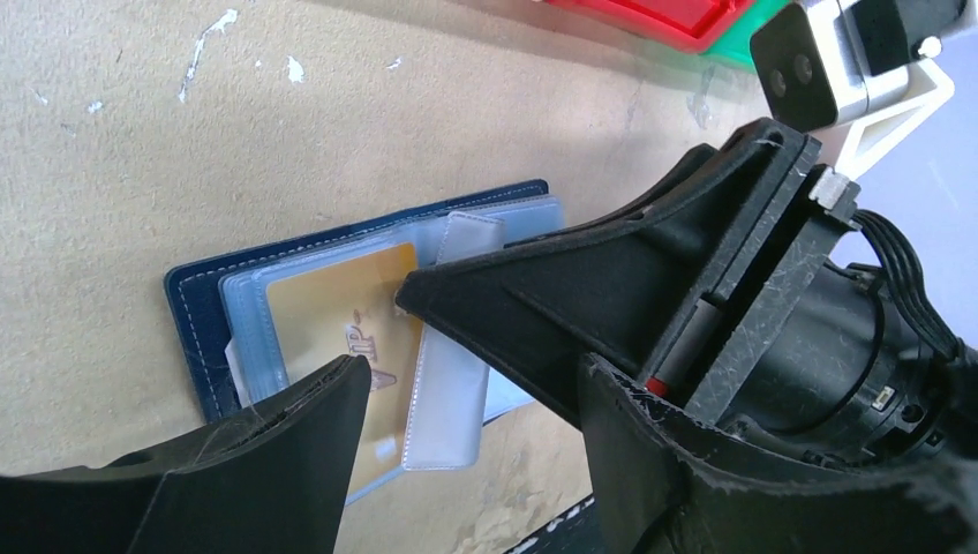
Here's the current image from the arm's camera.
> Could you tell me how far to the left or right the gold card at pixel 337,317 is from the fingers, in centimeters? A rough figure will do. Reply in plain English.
Approximately 5 centimeters left.
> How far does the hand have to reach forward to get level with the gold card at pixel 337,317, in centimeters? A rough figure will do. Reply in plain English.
Approximately 2 centimeters.
